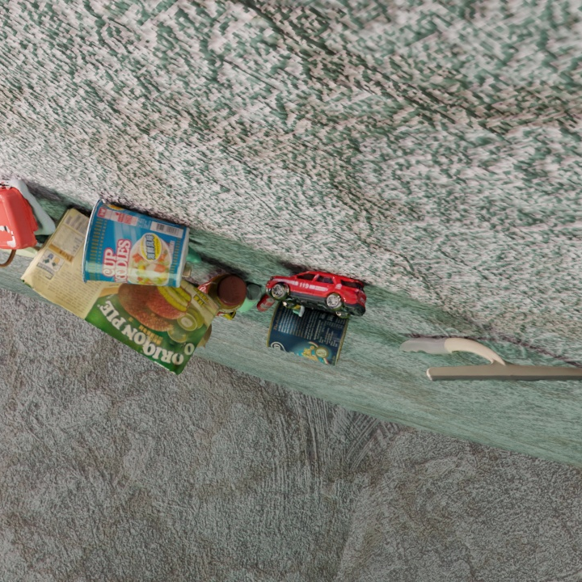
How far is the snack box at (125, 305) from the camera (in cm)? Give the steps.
Endpoints: (47, 239), (205, 342)
Physical size ≈ 24.7 cm
Apparent size = sqrt((205 - 47)^2 + (342 - 239)^2) = 189 px
Focal length ≈ 740 px
Distance from the camera = focal length * physical size / apparent size = 740 * 24.7 / 189 = 96.7 cm
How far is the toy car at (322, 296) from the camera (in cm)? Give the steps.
Endpoints: (267, 281), (366, 304)
Physical size ≈ 11.9 cm
Apparent size = sqrt((366 - 267)^2 + (304 - 281)^2) = 102 px
Distance from the camera = focal length * physical size / apparent size = 740 * 11.9 / 102 = 86.3 cm
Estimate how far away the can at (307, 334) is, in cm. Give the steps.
Endpoints: (271, 321), (343, 342)
Physical size ≈ 11.4 cm
Apparent size = sqrt((343 - 271)^2 + (342 - 321)^2) = 75 px
Distance from the camera = focal length * physical size / apparent size = 740 * 11.4 / 75 = 112.5 cm
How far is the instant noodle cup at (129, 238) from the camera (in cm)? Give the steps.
Endpoints: (84, 243), (187, 242)
Physical size ≈ 11.8 cm
Apparent size = sqrt((187 - 84)^2 + (243 - 242)^2) = 103 px
Distance from the camera = focal length * physical size / apparent size = 740 * 11.8 / 103 = 84.8 cm
